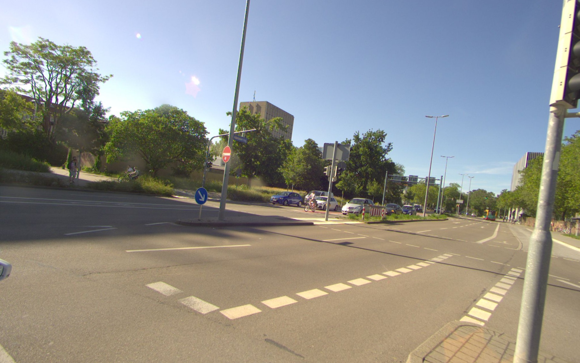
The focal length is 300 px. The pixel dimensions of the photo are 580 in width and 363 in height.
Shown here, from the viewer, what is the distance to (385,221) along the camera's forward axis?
21.7 metres

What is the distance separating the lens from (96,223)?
8.32m

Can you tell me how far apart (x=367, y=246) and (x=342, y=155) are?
8.36 m

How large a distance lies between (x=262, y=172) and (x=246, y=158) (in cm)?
280

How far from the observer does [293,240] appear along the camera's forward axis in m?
9.33

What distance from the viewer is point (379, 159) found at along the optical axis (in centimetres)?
7332

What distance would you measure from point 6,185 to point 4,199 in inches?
277

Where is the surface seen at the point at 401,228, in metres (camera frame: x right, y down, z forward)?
(7.11, 2.39, 19.27)

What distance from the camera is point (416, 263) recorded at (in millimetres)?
8072

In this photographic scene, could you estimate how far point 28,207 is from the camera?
993cm

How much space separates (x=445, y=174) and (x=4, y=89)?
75.3 metres

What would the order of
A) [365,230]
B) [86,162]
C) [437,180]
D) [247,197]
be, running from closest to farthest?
[365,230] → [247,197] → [86,162] → [437,180]

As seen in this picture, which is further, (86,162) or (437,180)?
(437,180)

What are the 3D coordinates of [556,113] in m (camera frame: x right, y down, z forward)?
(2.27, -0.62, 2.55)

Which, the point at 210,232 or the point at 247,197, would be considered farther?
the point at 247,197

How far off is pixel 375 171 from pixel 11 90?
69.6 metres

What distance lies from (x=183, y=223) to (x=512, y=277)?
9593mm

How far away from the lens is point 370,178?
73722mm

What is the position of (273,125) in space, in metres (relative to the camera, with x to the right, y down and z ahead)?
(-2.68, -9.44, 45.59)

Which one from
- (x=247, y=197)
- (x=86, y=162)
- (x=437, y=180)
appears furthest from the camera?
(x=437, y=180)

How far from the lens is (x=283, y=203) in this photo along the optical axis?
29970 mm

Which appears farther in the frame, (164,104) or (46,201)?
(164,104)

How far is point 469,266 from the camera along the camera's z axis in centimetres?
855
